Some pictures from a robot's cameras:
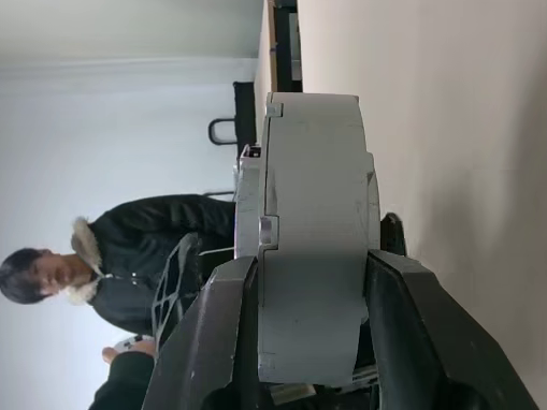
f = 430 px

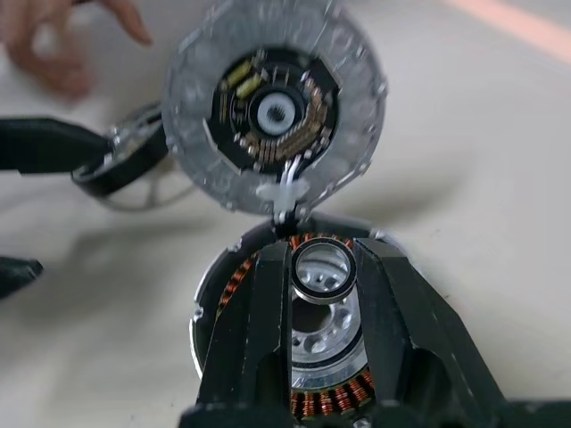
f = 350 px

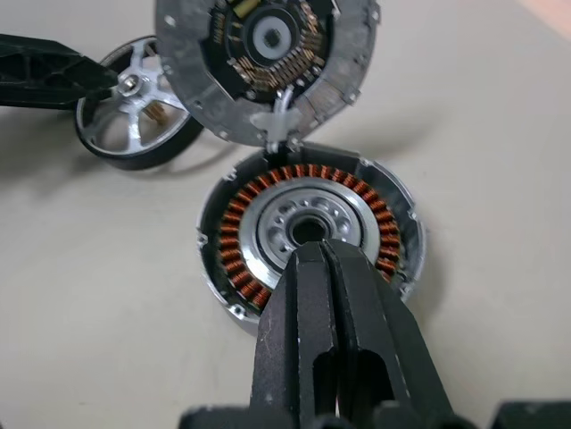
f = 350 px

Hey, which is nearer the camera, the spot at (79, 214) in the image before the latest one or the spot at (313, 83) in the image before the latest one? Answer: Going with the spot at (313, 83) in the image before the latest one.
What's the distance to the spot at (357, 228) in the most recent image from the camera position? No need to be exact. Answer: About 0.15 meters.
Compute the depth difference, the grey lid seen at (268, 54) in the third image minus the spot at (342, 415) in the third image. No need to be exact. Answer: 0.09 meters more distance.
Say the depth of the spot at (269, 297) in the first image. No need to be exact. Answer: Close to 0.10 meters.
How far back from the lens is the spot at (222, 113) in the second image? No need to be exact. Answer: About 0.13 meters.
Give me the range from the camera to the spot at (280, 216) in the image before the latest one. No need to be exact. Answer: That's 0.14 meters.
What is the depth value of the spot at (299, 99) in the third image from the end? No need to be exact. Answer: The camera is 0.12 meters from the spot at (299, 99) in the third image from the end.
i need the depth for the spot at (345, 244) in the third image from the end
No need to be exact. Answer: 0.10 meters.
